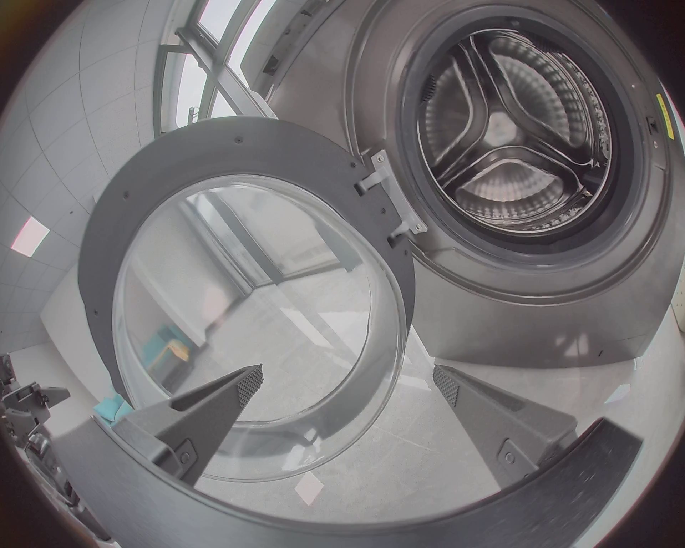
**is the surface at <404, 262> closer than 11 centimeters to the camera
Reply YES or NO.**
NO

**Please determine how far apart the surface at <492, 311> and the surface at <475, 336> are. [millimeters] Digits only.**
88

